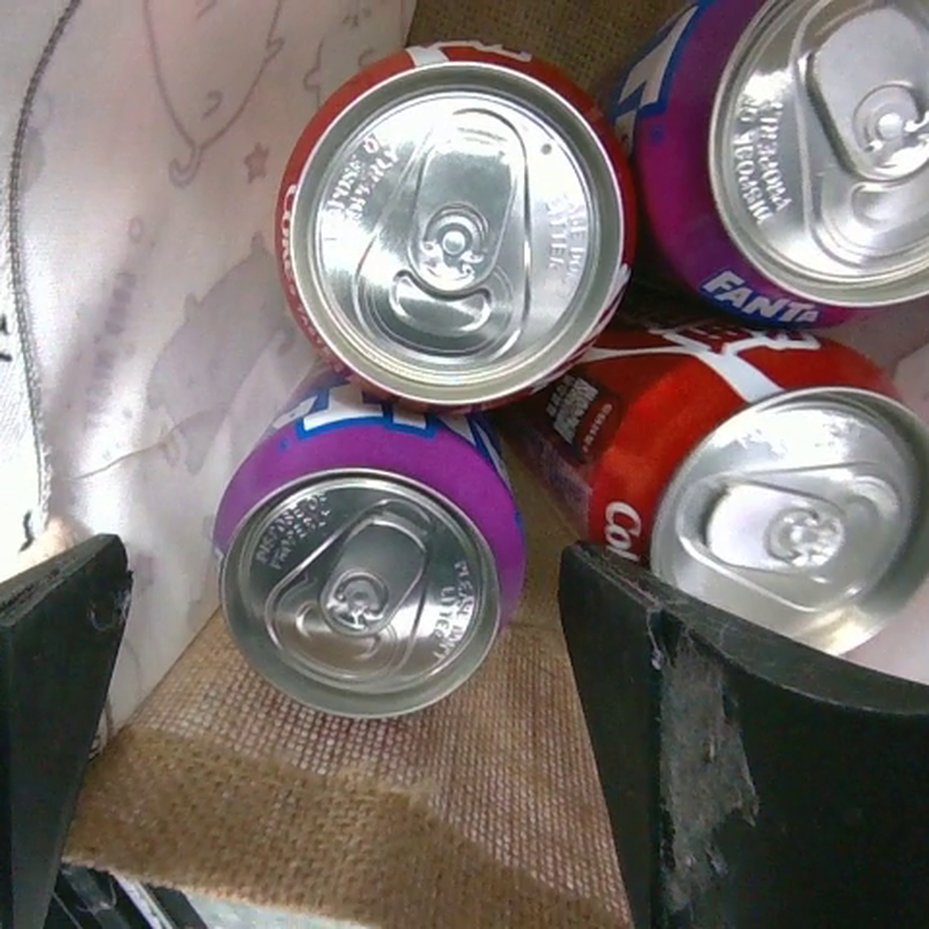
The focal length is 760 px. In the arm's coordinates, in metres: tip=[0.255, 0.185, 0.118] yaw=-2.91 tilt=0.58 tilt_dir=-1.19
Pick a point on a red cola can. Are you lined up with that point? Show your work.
Red cola can: pixel (455, 242)
Going straight down, the gripper lands at: (356, 544)
Gap right in the image ≈ 0.018 m
Gap up in the image ≈ 0.057 m
Image right, in the arm's axes = (cos(yaw), sin(yaw)) = (cos(-2.91), sin(-2.91)) = (-0.973, -0.230)
Image up, in the arm's axes = (-sin(yaw), cos(yaw)) = (0.230, -0.973)
Move = gap right · image right + gap up · image up = 0.018 · (-0.973, -0.230) + 0.057 · (0.230, -0.973) = (-0.004, -0.060) m
Target = tip + move = (0.255, 0.185) + (-0.004, -0.060) = (0.251, 0.125) m
Distance to move = √((-0.004)² + (-0.060)²) = 0.060 m
Lined up (within 0.02 m)? 0.060 ≥ 0.02, so no
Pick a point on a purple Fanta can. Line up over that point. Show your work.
Purple Fanta can: pixel (372, 542)
Going straight down, the gripper lands at: (356, 544)
Gap right in the image ≈ 0.004 m
Gap up in the image ≈ 0.003 m
Image right, in the arm's axes = (cos(yaw), sin(yaw)) = (cos(-2.91), sin(-2.91)) = (-0.973, -0.230)
Image up, in the arm's axes = (-sin(yaw), cos(yaw)) = (0.230, -0.973)
Move = gap right · image right + gap up · image up = 0.004 · (-0.973, -0.230) + 0.003 · (0.230, -0.973) = (-0.003, -0.004) m
Target = tip + move = (0.255, 0.185) + (-0.003, -0.004) = (0.252, 0.181) m
Distance to move = √((-0.003)² + (-0.004)²) = 0.005 m
Lined up before moving (within 0.02 m)? 0.005 < 0.02, so yes
